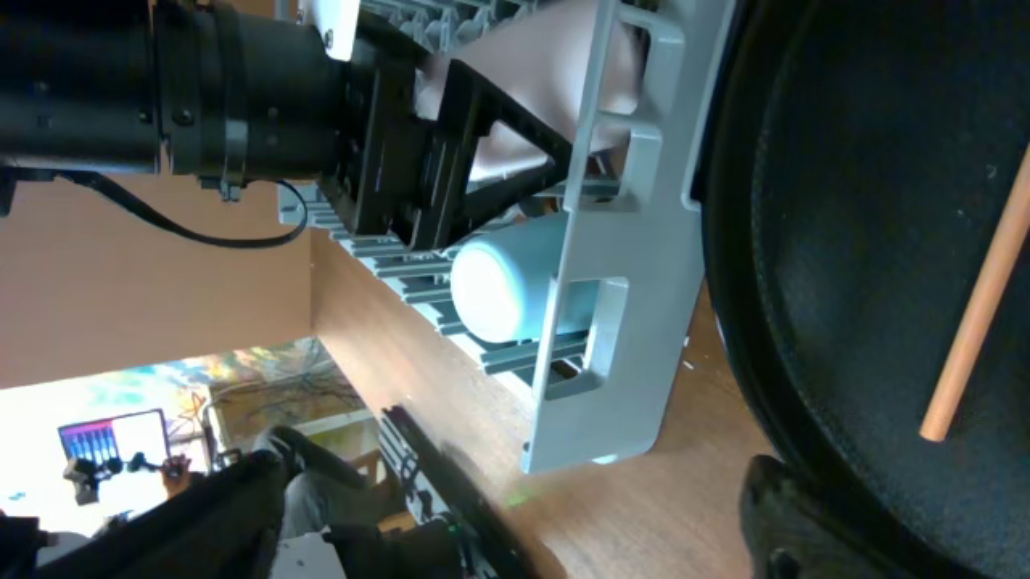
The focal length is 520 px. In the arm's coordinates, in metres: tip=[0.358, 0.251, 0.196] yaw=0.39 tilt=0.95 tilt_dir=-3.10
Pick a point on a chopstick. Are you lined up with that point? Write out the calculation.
Chopstick: at (1009, 234)
Going straight down, the gripper lands at: (894, 332)
Gap right in the picture ≈ 0.031 m
Gap up in the picture ≈ 0.042 m
Picture right, in the arm's axes = (cos(yaw), sin(yaw)) = (cos(0.39), sin(0.39)) = (0.925, 0.380)
Picture up, in the arm's axes = (-sin(yaw), cos(yaw)) = (-0.380, 0.925)
Move = gap right × picture right + gap up × picture up = 0.031 × (0.925, 0.380) + 0.042 × (-0.380, 0.925) = (0.013, 0.051) m
New position = tip + move = (0.358, 0.251) + (0.013, 0.051) = (0.371, 0.302) m
Length of the move = √(0.013² + 0.051²) = 0.053 m
Lined up (within 0.02 m)? 0.053 ≥ 0.02, so no
